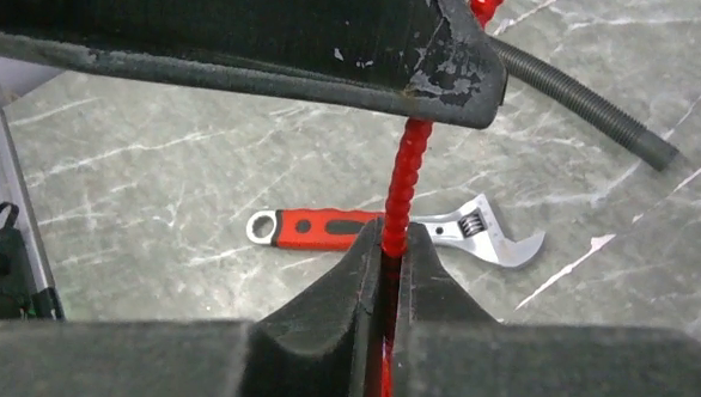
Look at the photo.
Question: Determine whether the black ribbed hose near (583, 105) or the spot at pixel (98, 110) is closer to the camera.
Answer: The black ribbed hose near (583, 105) is closer to the camera.

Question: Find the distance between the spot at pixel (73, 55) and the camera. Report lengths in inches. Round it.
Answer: The camera is 3 in from the spot at pixel (73, 55).

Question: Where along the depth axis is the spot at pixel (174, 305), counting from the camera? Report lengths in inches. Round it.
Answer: Roughly 19 in from the viewpoint.

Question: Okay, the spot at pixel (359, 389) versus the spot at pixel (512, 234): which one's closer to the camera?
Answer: The spot at pixel (359, 389), by the look of it.

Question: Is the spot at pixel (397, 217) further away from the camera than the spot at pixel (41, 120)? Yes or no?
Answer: no

